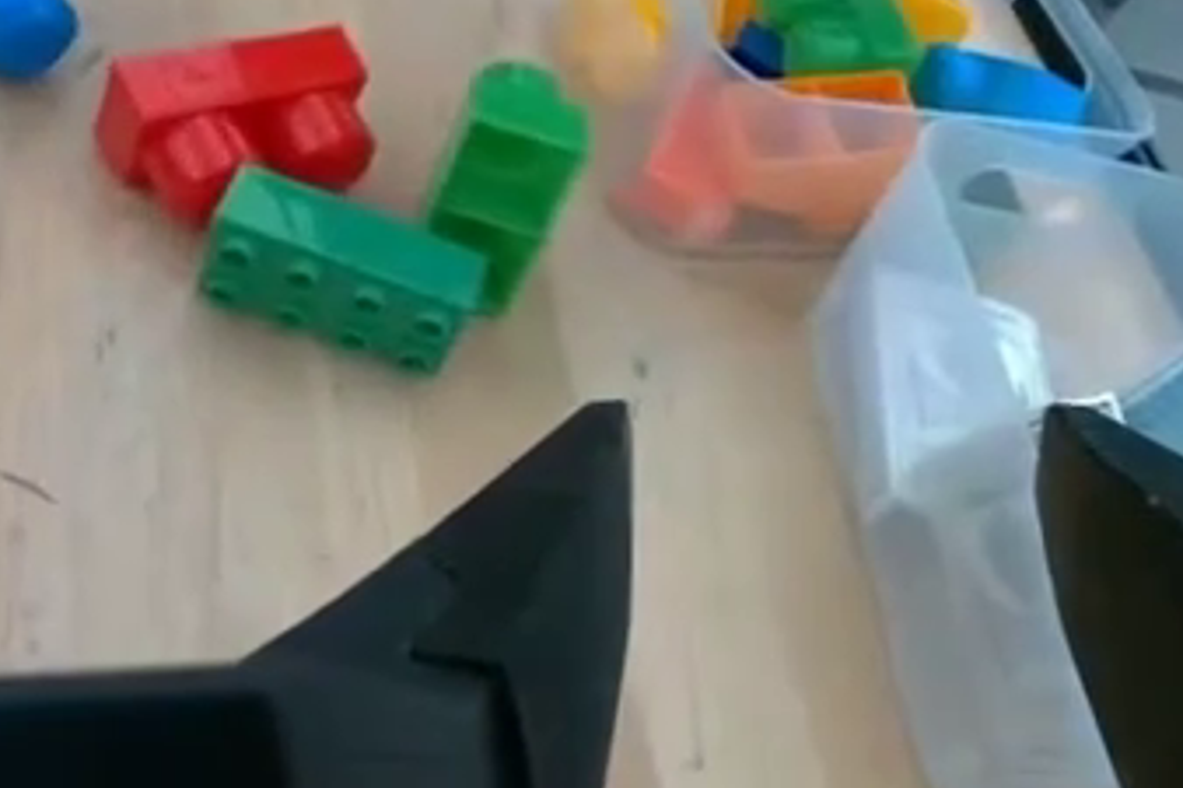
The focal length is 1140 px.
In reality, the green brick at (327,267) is 34 millimetres wide.
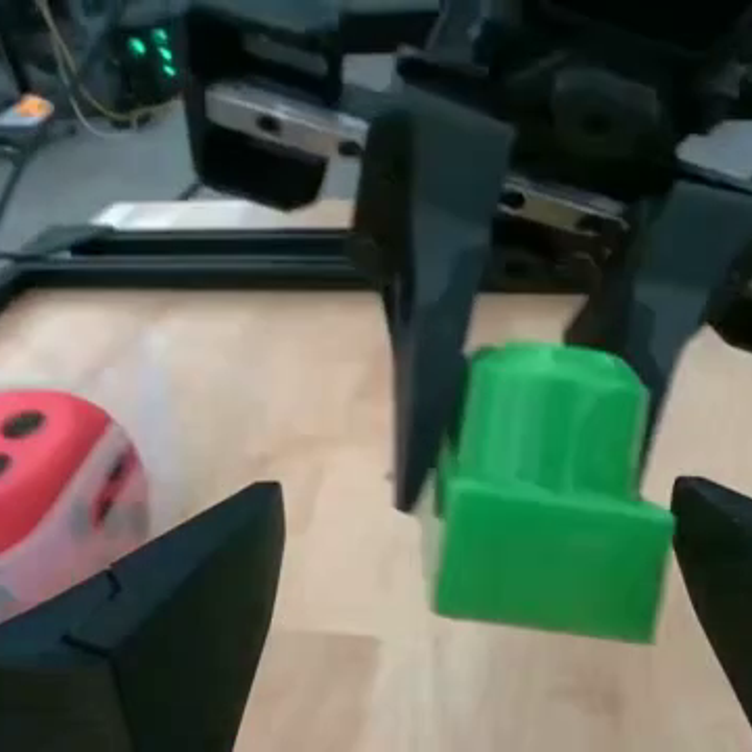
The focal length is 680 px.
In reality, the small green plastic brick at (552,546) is 33 millimetres wide.
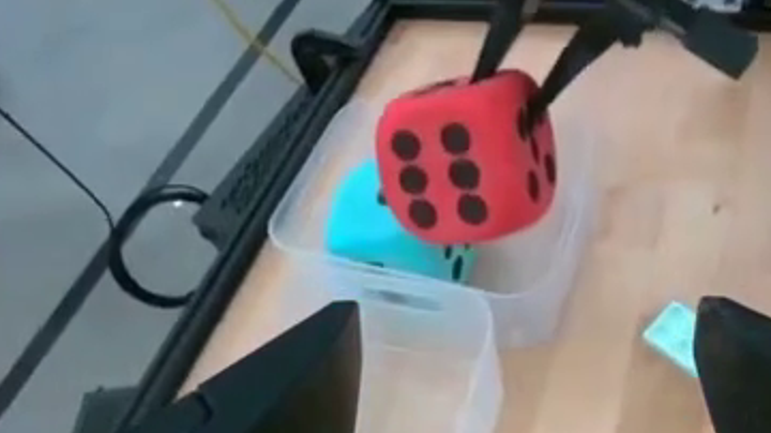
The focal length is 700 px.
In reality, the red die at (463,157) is 94 millimetres wide.
